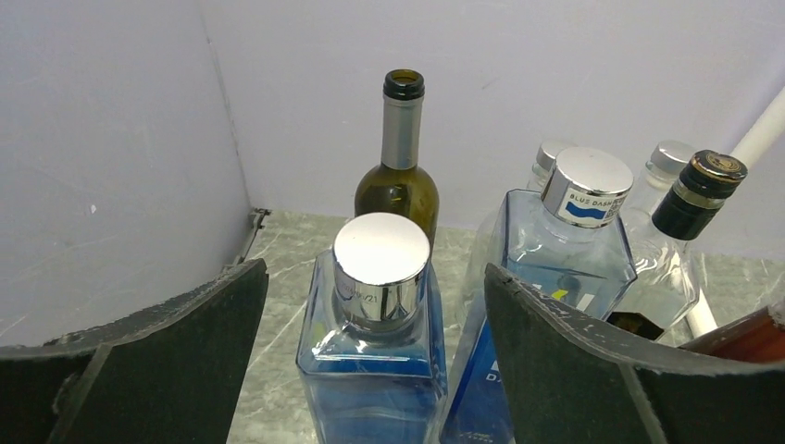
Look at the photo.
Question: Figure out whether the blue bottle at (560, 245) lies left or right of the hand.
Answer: Pretty sure it's right.

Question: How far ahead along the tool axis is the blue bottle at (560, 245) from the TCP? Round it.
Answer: Approx. 3 centimeters.

